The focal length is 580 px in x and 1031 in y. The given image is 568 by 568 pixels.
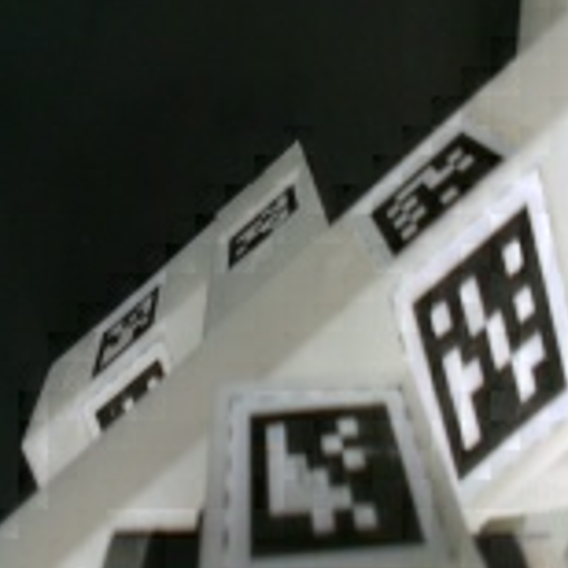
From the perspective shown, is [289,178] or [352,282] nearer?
[352,282]

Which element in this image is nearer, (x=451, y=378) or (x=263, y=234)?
(x=451, y=378)

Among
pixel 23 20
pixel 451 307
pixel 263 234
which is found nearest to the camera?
pixel 451 307

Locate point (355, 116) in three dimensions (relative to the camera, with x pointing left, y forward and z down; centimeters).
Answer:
(-2.3, 18.1, -3.0)

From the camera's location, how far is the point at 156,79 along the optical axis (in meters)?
0.176

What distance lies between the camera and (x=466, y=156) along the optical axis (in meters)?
0.092

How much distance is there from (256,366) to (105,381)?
69mm

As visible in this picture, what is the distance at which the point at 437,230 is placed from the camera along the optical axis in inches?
3.37

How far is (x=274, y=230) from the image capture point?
0.137 m

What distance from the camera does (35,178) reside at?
17.8cm

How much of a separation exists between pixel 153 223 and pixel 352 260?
0.103 meters

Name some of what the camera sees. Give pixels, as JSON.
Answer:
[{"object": "white tagged block", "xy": [333, 473]}]

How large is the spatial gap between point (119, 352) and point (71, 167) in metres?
0.046

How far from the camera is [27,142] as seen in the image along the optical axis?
0.579 feet

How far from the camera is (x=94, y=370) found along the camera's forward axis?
6.05 inches

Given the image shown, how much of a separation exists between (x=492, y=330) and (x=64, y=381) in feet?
0.387

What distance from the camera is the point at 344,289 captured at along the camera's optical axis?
90 mm

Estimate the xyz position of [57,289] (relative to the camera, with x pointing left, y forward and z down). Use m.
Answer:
(0.071, 0.184, 0.001)
